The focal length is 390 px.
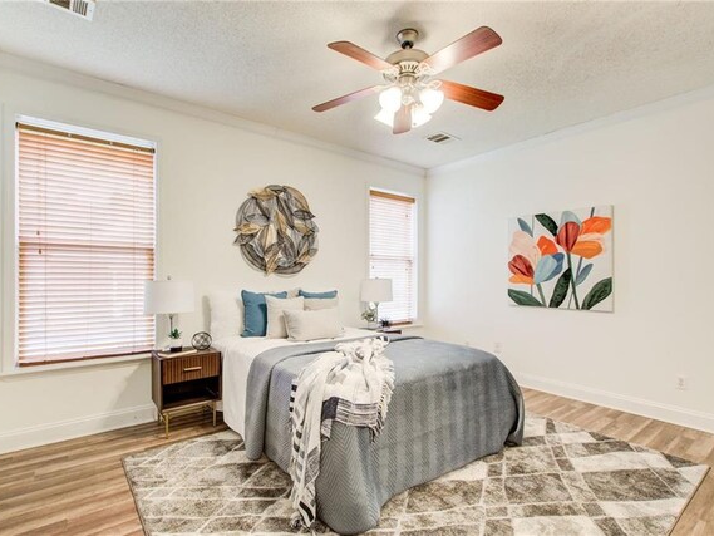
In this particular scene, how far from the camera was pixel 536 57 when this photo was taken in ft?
8.93

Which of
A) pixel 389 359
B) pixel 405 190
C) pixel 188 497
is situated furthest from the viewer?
pixel 405 190

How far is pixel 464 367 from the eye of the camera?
2.60 m

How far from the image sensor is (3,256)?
263cm

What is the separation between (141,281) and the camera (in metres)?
3.23

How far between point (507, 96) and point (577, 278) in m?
1.94

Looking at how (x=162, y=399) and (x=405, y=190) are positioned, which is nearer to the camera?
(x=162, y=399)

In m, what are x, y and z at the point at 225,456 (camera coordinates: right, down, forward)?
(-0.90, 1.28, 2.62)

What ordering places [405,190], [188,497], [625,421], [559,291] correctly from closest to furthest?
[188,497] → [625,421] → [559,291] → [405,190]

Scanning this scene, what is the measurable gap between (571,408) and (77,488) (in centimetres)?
394

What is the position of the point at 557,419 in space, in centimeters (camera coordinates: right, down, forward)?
(172, 130, 341)

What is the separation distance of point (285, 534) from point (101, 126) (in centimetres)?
317

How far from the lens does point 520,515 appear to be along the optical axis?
2053 millimetres

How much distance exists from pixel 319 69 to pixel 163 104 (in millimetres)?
1462

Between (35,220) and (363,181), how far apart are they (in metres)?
3.28

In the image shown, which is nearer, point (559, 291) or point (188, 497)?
point (188, 497)

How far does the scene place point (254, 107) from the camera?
11.5 ft

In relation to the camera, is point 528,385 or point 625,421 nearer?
point 625,421

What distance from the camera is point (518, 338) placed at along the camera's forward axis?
4537 millimetres

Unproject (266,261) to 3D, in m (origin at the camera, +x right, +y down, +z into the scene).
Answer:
(-0.92, -0.06, 3.90)

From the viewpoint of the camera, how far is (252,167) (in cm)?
389

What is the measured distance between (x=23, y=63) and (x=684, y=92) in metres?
5.12

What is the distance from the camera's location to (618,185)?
3763 millimetres
